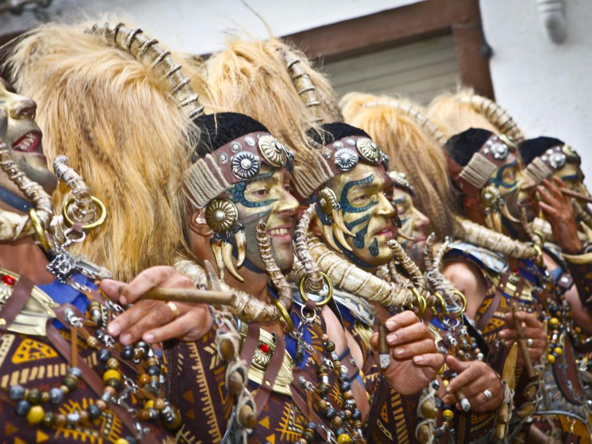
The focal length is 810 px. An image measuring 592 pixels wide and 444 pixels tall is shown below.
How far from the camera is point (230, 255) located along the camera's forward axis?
231cm

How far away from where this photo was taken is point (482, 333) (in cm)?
353

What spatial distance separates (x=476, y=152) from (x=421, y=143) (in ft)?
1.00

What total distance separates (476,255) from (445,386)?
1.05m

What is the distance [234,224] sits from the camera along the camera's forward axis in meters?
2.31

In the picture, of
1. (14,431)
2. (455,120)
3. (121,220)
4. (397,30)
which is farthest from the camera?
(397,30)

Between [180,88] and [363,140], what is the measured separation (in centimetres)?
79

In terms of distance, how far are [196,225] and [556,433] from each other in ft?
6.96

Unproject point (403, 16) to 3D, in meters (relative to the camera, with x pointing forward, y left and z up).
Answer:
(5.93, -0.78, 1.50)

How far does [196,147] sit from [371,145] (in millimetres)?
841

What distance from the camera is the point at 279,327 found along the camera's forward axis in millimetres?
2355

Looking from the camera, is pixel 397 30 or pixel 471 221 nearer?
pixel 471 221

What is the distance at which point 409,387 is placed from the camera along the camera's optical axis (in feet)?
7.93

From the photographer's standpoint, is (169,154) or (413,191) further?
(413,191)

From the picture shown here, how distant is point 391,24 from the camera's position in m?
5.94

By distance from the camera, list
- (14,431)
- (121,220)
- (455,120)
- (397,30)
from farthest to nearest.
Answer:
(397,30), (455,120), (121,220), (14,431)

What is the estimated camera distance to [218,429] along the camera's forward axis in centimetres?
195

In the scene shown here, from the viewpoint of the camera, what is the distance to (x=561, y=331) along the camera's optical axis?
392cm

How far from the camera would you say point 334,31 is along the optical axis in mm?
5970

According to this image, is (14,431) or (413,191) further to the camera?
(413,191)

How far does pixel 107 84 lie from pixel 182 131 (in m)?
0.25

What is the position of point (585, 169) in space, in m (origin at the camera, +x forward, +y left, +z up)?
(5.87, -2.08, 0.38)

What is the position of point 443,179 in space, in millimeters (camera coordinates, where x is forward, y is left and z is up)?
(4078, -737, 213)
